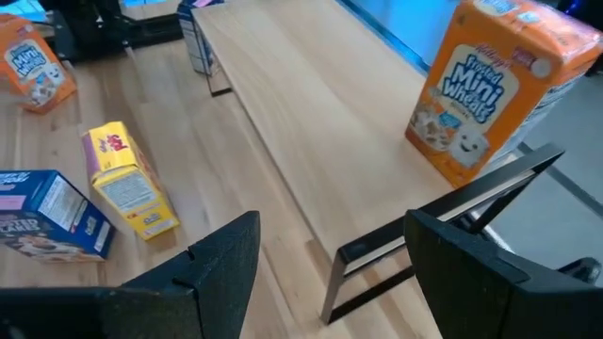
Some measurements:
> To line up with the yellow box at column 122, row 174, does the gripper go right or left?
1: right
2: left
2
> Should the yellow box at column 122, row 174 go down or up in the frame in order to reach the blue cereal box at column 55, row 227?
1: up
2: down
2
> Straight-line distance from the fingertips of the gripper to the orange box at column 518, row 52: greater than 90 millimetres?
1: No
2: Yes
2
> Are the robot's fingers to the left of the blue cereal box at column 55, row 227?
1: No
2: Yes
1
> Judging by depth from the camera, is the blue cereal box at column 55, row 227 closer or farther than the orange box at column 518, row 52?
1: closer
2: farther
2
